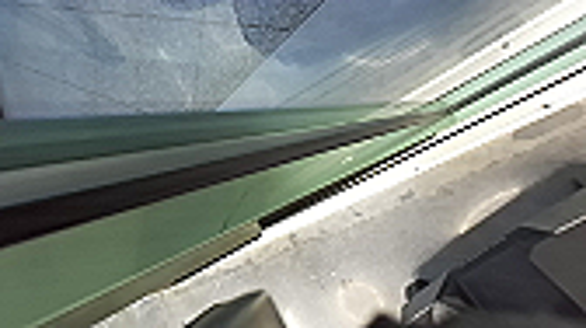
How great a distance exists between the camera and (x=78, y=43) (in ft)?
0.46

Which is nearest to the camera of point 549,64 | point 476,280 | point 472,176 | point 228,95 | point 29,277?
point 29,277

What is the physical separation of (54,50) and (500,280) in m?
0.89

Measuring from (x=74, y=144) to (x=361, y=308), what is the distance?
1.32 m

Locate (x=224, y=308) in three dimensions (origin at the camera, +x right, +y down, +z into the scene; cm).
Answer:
(-2.3, 5.1, 11.0)

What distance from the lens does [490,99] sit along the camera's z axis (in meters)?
0.68

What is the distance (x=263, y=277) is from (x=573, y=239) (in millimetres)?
1241

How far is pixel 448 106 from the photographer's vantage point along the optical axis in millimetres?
708

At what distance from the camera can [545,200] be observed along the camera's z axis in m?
0.86

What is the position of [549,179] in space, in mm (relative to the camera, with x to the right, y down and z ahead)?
(691, 43, 847)

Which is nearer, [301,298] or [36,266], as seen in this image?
[36,266]

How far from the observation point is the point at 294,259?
4.684ft

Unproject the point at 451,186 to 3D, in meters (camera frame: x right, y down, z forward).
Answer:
(0.503, 0.073, 0.996)

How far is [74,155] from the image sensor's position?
0.15 meters

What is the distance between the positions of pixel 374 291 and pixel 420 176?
0.50m

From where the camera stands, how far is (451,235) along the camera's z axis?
3.351 feet

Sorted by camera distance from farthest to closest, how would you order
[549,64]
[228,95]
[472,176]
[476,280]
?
[472,176] → [476,280] → [549,64] → [228,95]

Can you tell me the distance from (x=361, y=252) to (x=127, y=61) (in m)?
1.20

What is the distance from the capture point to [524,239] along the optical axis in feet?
2.29

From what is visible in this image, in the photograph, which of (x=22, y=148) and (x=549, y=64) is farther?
(x=549, y=64)

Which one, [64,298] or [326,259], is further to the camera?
[326,259]

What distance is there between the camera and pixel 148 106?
185 millimetres

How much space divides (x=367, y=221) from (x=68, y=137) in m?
1.13
